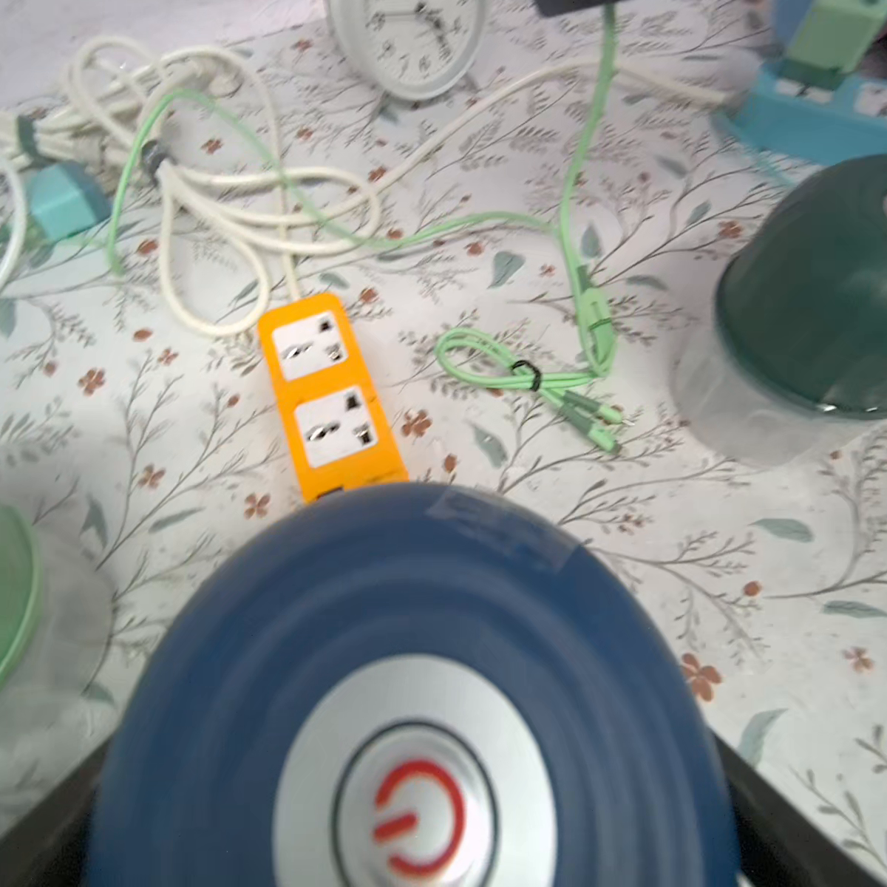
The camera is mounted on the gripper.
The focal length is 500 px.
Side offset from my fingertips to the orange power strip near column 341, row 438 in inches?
1.5 inches to the left
